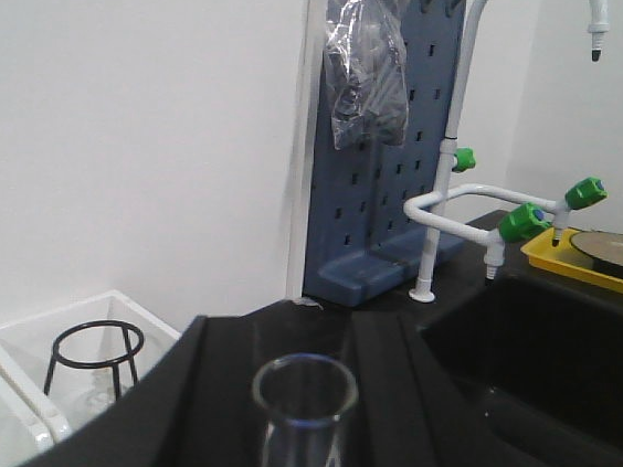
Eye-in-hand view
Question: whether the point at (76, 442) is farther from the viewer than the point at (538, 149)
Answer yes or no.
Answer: No

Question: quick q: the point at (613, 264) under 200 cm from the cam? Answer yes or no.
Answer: Yes

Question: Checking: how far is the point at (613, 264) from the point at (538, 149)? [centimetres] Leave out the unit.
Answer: 47.2

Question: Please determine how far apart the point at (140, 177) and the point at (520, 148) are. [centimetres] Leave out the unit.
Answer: 112.1

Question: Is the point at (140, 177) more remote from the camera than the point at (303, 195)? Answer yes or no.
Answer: No

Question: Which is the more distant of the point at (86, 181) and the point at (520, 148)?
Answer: point at (520, 148)

